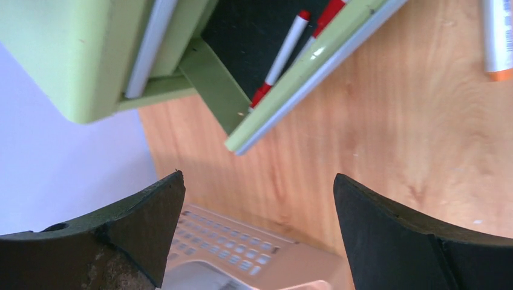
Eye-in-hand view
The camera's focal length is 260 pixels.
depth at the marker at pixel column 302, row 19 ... 0.212m.
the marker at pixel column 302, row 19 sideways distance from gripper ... Right by 0.034m.
